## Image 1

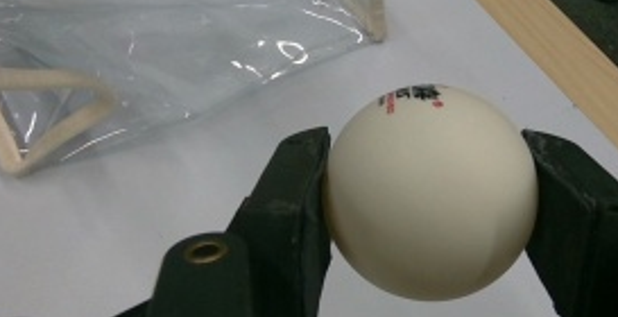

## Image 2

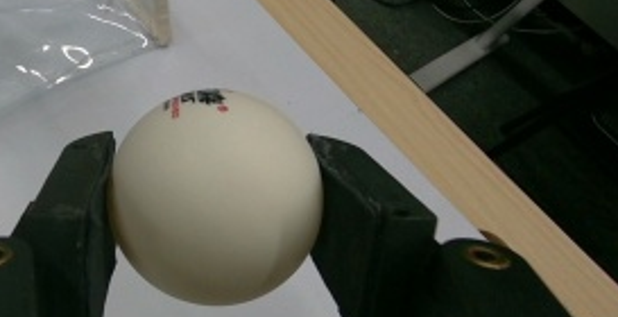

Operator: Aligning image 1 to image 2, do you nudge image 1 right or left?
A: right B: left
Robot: B
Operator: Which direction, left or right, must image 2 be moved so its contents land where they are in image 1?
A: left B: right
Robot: B
